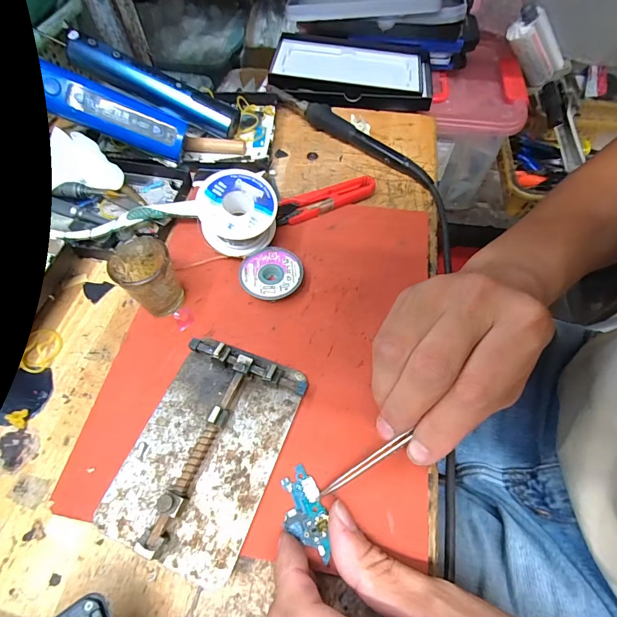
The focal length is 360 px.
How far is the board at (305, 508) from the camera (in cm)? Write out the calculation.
Edges: (299, 464), (326, 565)
Physical span: about 5.5 cm
Span in the image = sqrt((326 - 299)^2 + (565 - 464)^2) = 105 px
Depth = focal length * physical span / span in the image = 360 * 5.5 / 105 = 18.9 cm
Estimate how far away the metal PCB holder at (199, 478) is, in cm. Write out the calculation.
Edges: (254, 354), (150, 560)
Physical span: about 13.0 cm
Span in the image = sqrt((254 - 150)^2 + (560 - 354)^2) = 231 px
Depth = focal length * physical span / span in the image = 360 * 13.0 / 231 = 20.3 cm
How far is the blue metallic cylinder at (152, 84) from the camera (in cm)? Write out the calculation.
Edges: (66, 43), (237, 128)
Physical span: about 17.5 cm
Span in the image = sqrt((237 - 66)^2 + (128 - 43)^2) = 191 px
Depth = focal length * physical span / span in the image = 360 * 17.5 / 191 = 33.0 cm
